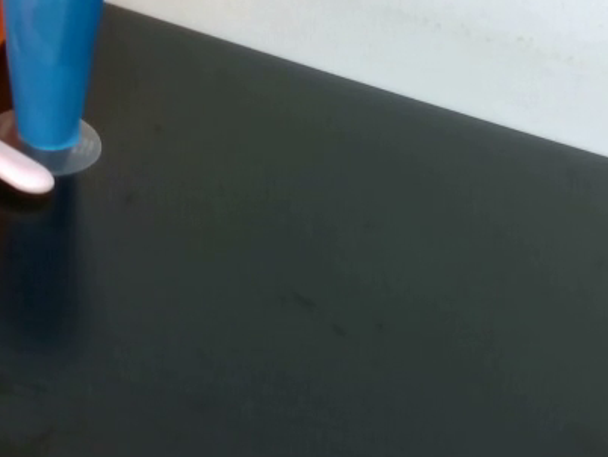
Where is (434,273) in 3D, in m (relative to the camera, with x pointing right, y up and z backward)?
(0.067, -0.023, -0.465)

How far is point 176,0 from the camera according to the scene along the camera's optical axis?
59.3cm

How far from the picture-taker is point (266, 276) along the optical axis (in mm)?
435

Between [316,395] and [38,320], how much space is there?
0.118 metres

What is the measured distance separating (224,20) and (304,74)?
0.208 feet

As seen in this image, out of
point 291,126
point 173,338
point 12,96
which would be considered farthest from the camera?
point 291,126

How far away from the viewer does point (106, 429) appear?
1.149 feet

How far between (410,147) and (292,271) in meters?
0.146

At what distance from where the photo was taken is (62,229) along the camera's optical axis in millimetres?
427

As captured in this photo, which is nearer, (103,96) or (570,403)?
(570,403)

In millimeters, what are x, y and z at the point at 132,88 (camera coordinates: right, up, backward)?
(-94, 77, -523)

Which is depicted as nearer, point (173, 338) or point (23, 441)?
point (23, 441)

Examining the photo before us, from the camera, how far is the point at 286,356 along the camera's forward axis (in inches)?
15.69

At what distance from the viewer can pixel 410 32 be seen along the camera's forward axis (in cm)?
57.8

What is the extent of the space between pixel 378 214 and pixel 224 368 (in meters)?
0.145

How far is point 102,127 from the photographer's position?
0.491 metres

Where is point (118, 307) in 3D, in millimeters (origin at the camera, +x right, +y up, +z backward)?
(-79, -34, -398)

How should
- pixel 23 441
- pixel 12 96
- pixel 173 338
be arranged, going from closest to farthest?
pixel 23 441
pixel 173 338
pixel 12 96

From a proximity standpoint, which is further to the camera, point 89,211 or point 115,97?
point 115,97

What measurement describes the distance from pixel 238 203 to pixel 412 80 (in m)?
0.184

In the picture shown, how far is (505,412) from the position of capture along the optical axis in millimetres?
403

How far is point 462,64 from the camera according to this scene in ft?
1.917

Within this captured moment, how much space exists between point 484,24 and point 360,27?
0.252 ft
